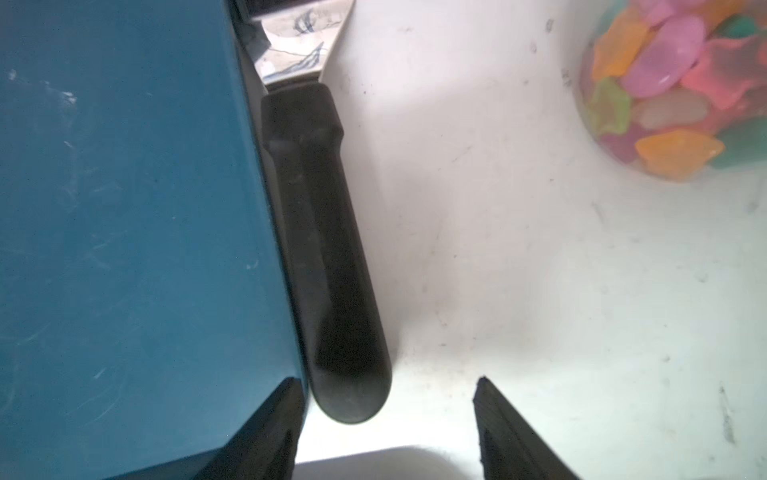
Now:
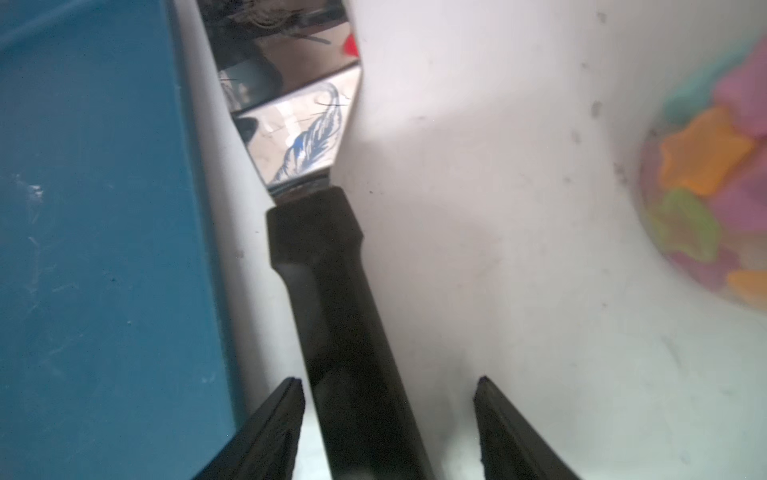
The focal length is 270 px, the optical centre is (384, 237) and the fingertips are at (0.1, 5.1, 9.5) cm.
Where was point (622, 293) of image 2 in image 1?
[564, 170]
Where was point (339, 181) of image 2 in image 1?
[333, 82]
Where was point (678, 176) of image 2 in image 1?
[603, 67]
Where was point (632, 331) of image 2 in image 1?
[570, 199]
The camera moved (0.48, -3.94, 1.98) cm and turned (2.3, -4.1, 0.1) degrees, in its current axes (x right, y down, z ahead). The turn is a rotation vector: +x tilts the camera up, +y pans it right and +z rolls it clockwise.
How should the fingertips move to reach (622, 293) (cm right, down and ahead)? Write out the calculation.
Match in image 1: (564, 170)
Lens distortion: small, but non-square pixels can throw off triangulation
Depth by eye ≈ 9.0 cm
Right of the camera = (x - centre x) × depth / focal length = (622 - 384) × 9.0 / 270 = 7.9 cm
Down from the camera = (y - centre y) × depth / focal length = (293 - 237) × 9.0 / 270 = 1.9 cm
From the fingertips = (right, down, depth) - fingertips = (7.9, 1.9, 9.0) - (0.1, 5.1, 9.5) = (7.8, -3.2, -0.5) cm
Would the fingertips close on that exact spot? no
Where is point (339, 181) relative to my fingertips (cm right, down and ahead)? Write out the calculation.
Match in image 1: (333, 82)
Lens distortion: small, but non-square pixels can throw off triangulation
Depth by eye ≈ 10.7 cm
Right of the camera = (x - centre x) × depth / focal length = (339 - 384) × 10.7 / 270 = -1.8 cm
Down from the camera = (y - centre y) × depth / focal length = (181 - 237) × 10.7 / 270 = -2.2 cm
From the fingertips = (right, down, depth) - fingertips = (-1.8, -2.2, 10.7) - (0.1, 5.1, 9.5) = (-1.9, -7.3, 1.2) cm
Would the fingertips close on that exact spot? no
